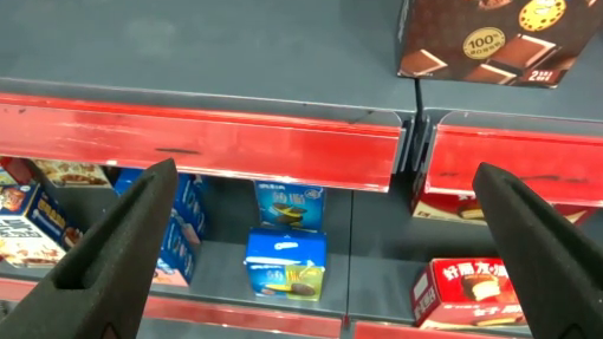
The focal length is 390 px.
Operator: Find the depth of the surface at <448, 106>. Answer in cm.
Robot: About 20.3 cm from the camera.
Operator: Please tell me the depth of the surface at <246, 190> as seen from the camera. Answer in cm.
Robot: That's 60.9 cm.
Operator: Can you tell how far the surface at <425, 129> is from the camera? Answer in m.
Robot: Looks like 0.205 m.
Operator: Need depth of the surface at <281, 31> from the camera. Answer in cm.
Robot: 24.3 cm.
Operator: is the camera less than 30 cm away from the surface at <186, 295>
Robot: no
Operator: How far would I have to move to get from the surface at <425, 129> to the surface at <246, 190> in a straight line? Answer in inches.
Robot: Around 17.1 in.
